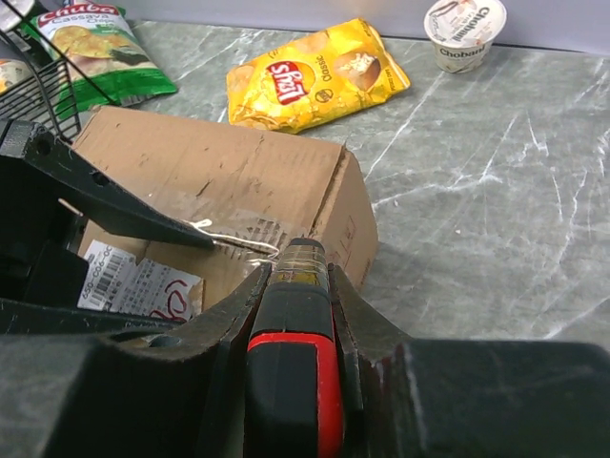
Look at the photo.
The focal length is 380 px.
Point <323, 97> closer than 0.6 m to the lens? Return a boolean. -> true
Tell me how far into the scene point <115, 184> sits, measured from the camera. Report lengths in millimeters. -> Roughly 215 mm from the viewpoint.
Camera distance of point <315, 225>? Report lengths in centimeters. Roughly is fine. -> It's roughly 24 cm from the lens.
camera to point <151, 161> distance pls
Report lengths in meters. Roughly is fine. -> Point <151, 161> sits about 0.30 m away.
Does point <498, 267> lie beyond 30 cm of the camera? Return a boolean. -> true
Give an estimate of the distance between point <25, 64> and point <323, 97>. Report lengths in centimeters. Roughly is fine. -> Close to 57 cm.
